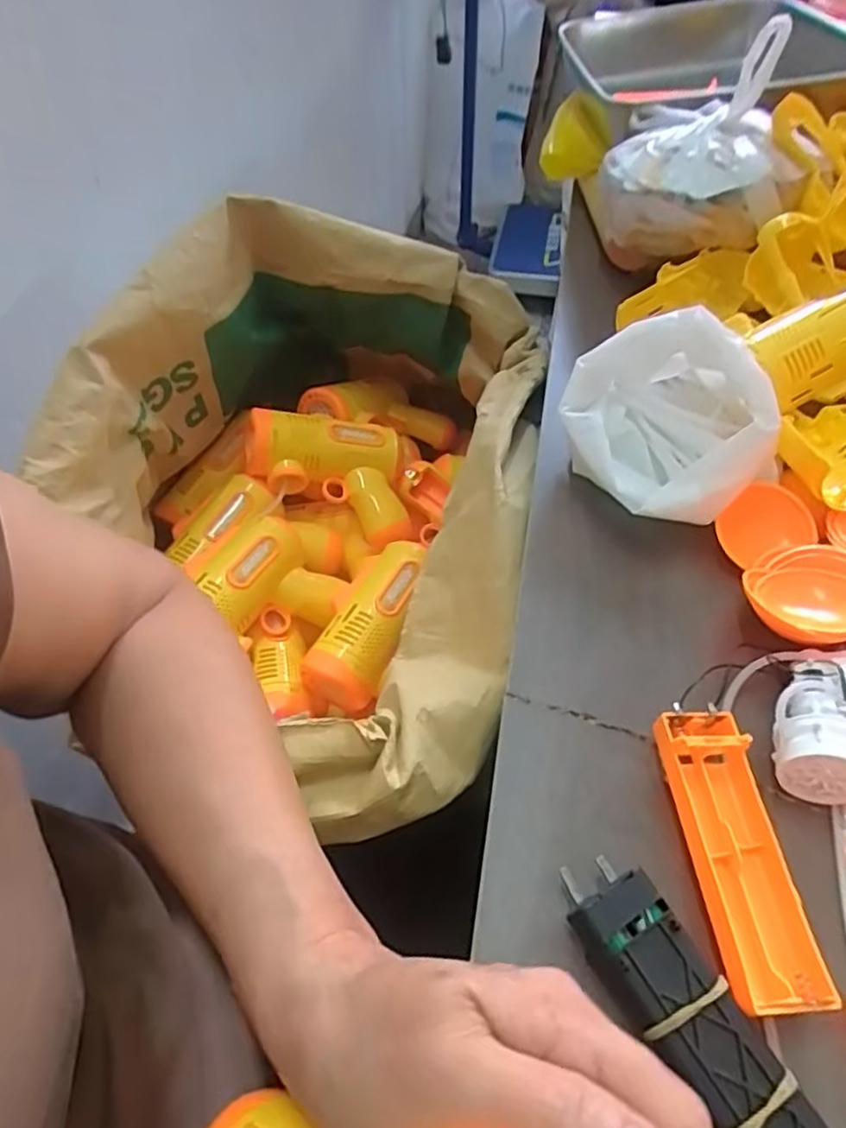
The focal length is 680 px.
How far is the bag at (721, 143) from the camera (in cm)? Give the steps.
Endpoints: (583, 196), (792, 27)
Actual size ≈ 20.3 cm
Size in the image = √((792 - 583)² + (196 - 27)²) = 269 px
Distance from the camera = focal length · actual size / size in the image = 680 · 20.3 / 269 = 51.3 cm
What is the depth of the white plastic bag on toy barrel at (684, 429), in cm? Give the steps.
Endpoints: (560, 416), (781, 416)
Actual size ≈ 12.7 cm
Size in the image = 781 - 560 = 221 px
Distance from the camera = focal length · actual size / size in the image = 680 · 12.7 / 221 = 39.1 cm
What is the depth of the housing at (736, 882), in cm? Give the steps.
Endpoints: (688, 712), (792, 1015)
Actual size ≈ 12.7 cm
Size in the image = √((792 - 688)² + (1015 - 712)²) = 320 px
Distance from the camera = focal length · actual size / size in the image = 680 · 12.7 / 320 = 27.0 cm
